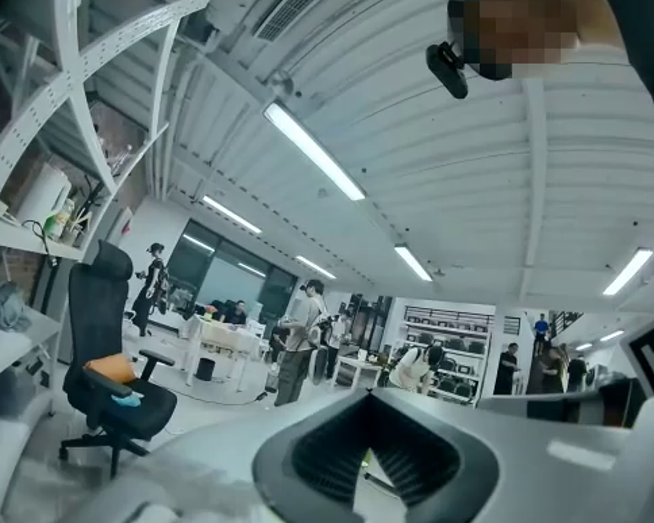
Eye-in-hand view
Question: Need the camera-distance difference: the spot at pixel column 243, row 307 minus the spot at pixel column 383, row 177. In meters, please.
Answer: It's 2.05 meters deeper.

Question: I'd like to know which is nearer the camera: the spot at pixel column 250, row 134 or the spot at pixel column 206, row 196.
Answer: It's the spot at pixel column 250, row 134.

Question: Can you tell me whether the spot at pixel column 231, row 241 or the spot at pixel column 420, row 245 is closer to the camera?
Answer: The nearer one is the spot at pixel column 420, row 245.

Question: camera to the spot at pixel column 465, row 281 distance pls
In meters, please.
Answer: I'd estimate 3.31 meters.

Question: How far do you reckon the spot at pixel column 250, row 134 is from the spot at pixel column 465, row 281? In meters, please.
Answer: Best guess: 4.13 meters.

